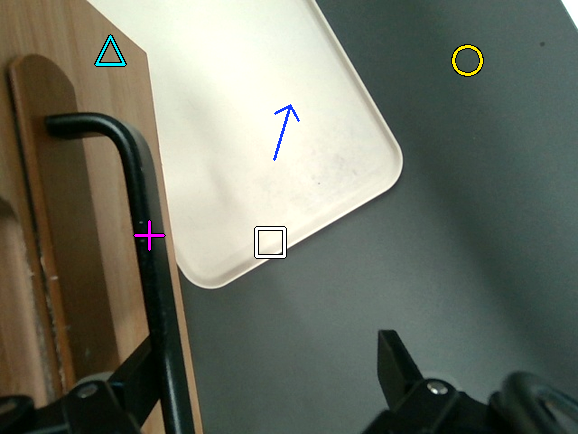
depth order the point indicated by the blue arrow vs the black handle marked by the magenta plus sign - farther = point indicated by the blue arrow
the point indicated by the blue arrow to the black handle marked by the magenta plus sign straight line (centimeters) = 27.8
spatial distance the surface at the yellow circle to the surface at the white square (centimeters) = 27.9
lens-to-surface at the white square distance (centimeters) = 38.6
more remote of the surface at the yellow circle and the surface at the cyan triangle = surface at the yellow circle
